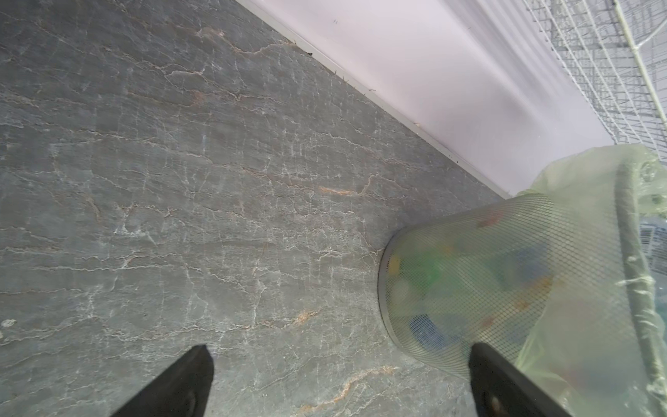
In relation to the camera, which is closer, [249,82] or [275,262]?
[275,262]

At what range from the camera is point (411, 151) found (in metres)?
0.514

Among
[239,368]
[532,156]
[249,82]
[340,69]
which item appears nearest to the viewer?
[239,368]

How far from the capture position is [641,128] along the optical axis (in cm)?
27.7

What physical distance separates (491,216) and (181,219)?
1.159 ft

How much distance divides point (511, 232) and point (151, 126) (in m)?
0.398

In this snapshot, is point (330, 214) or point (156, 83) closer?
point (156, 83)

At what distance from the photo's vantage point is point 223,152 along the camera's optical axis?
31.8 centimetres

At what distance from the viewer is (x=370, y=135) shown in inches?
18.07

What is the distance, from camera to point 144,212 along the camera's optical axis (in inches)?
10.43

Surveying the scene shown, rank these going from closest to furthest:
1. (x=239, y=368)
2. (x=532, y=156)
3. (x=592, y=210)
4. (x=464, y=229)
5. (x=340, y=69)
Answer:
(x=592, y=210) → (x=239, y=368) → (x=464, y=229) → (x=340, y=69) → (x=532, y=156)

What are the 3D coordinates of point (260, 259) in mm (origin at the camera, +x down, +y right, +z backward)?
(59, -89, -318)

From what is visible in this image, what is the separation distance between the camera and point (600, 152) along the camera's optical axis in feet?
0.820

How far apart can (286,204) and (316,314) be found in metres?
0.144

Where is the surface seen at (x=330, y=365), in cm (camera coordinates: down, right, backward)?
(19.5, -0.3, -34.1)

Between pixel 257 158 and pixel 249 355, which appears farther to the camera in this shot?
pixel 257 158

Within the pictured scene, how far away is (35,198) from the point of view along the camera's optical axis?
0.226 metres

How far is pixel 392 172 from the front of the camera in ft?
1.558

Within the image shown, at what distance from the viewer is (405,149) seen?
50.4 cm

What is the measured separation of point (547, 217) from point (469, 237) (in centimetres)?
8.4

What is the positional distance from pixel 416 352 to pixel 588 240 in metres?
0.251

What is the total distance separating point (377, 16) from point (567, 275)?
1.260 ft

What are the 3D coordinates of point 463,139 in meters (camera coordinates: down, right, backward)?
(-0.143, 0.290, -0.580)
